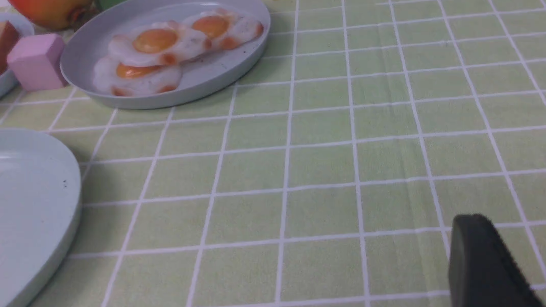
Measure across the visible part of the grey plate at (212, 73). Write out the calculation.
Physical span ≈ 18.2 cm
Edge pixels: (62, 72), (269, 24)
Span in the image = √((269 − 62)² + (72 − 24)²) = 212 px
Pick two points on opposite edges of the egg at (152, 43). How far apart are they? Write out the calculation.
Physical span ≈ 8.9 cm
Edge pixels: (108, 47), (210, 40)
Span in the image = √((210 − 108)² + (47 − 40)²) = 102 px
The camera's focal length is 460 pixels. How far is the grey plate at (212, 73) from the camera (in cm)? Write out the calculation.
Distance = focal length × physical span ÷ span in the image = 460 × 18.2 ÷ 212 = 39.5 cm
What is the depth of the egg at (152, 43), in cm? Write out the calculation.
Distance = focal length × physical span ÷ span in the image = 460 × 8.9 ÷ 102 = 40.1 cm
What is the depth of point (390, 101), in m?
0.358
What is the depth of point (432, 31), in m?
0.427
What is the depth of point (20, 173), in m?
0.329
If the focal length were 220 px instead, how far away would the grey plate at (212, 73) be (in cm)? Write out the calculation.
Distance = focal length × physical span ÷ span in the image = 220 × 18.2 ÷ 212 = 18.9 cm
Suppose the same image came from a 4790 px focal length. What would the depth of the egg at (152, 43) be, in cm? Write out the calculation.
Distance = focal length × physical span ÷ span in the image = 4790 × 8.9 ÷ 102 = 418.0 cm
